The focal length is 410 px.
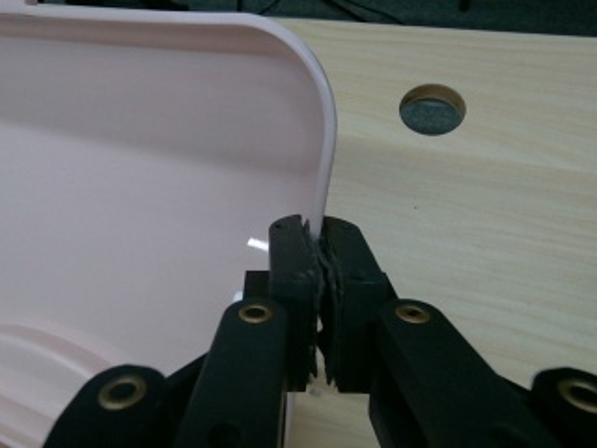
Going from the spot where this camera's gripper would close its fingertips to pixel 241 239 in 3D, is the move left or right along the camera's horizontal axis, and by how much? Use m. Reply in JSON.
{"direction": "left", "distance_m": 0.026}

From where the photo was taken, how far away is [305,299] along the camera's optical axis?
0.079 metres

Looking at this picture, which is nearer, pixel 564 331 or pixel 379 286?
pixel 379 286

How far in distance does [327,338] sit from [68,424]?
49 mm

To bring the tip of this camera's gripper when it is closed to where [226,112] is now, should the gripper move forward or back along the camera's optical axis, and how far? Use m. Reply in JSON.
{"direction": "forward", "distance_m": 0.043}

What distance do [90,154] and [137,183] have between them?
1.06 inches

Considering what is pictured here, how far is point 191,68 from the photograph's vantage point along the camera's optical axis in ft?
0.490

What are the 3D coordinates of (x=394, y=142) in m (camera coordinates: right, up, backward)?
(0.073, 0.062, -0.313)

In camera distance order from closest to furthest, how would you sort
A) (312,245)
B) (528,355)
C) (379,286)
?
(379,286) < (312,245) < (528,355)

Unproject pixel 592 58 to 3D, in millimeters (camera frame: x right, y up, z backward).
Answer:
(219, 123, -313)

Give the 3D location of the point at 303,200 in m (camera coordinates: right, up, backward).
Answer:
(0.001, 0.009, -0.153)

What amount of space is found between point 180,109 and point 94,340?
0.389 feet

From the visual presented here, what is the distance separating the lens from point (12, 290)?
0.652 ft

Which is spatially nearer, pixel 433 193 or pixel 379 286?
pixel 379 286

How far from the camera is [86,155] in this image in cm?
18.0

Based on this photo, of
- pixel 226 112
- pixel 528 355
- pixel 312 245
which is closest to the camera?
pixel 312 245

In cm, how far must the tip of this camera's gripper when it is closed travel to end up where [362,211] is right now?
19.0

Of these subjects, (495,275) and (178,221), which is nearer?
(178,221)

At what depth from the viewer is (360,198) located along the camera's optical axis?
0.301 m

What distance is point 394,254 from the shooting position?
282mm

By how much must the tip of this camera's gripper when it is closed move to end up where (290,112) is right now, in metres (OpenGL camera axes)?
(-0.005, 0.045, -0.029)

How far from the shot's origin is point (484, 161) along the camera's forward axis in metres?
0.297

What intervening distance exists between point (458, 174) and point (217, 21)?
0.750ft

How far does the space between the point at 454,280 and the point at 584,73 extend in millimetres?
189

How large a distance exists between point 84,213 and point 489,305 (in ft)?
0.790

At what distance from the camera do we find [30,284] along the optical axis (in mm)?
196

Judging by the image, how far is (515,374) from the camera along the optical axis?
24.6 cm
